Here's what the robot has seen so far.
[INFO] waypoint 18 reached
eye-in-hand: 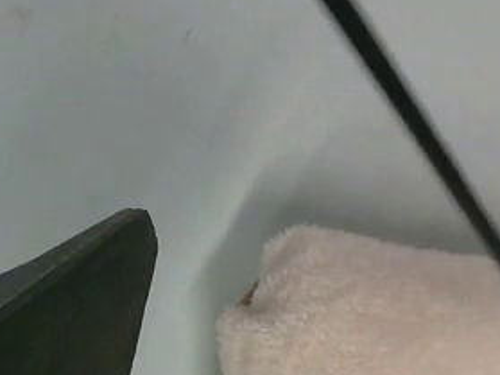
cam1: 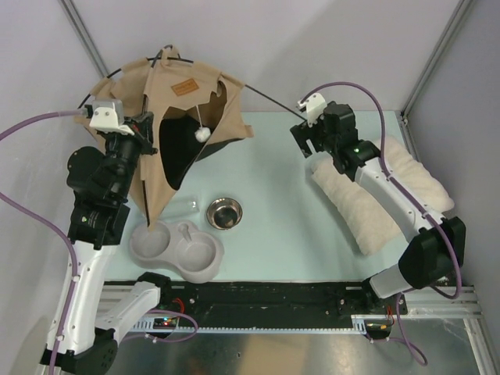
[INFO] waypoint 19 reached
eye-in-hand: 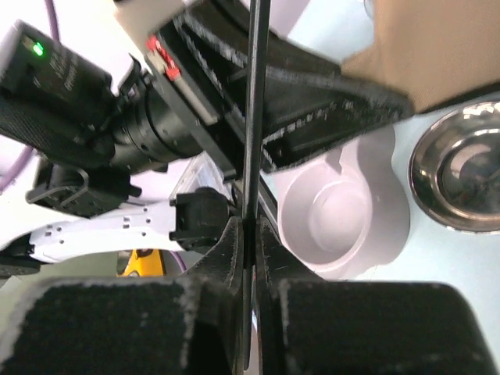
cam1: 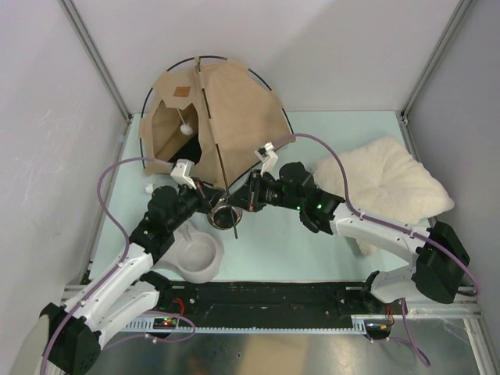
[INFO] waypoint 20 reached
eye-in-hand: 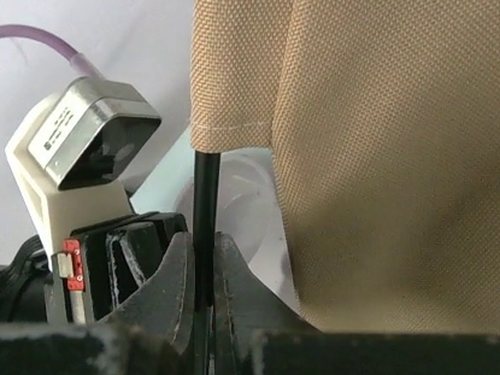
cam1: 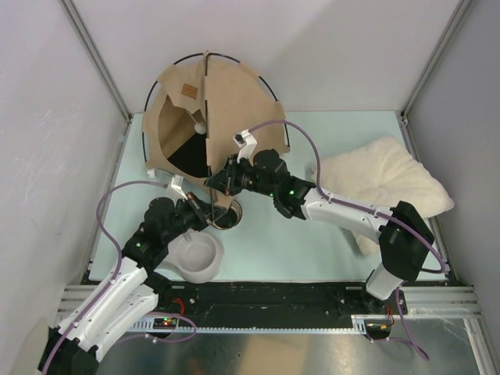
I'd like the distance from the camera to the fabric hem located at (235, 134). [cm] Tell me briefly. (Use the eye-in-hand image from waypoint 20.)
About 11.6 centimeters from the camera.
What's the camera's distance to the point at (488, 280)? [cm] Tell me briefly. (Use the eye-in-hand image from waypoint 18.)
Roughly 32.1 centimeters from the viewpoint.
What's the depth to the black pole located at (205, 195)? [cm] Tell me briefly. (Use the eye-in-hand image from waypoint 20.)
The camera is 12.3 centimeters from the black pole located at (205, 195).
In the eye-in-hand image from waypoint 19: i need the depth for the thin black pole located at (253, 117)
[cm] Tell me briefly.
10.6 centimeters.
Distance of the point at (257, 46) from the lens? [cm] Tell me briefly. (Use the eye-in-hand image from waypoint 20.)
I'd say 10.5 centimeters.
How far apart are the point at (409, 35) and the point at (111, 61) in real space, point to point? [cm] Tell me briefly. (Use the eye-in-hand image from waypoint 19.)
Looks like 54.7 centimeters.
